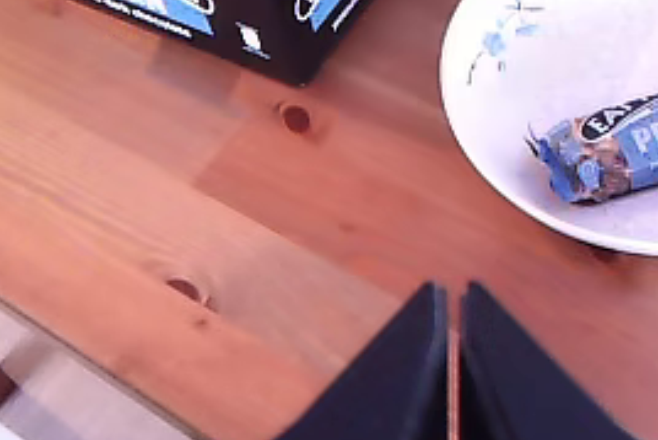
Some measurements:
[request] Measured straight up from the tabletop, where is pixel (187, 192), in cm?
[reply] 0.0 cm
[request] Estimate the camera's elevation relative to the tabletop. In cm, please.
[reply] 40.9 cm
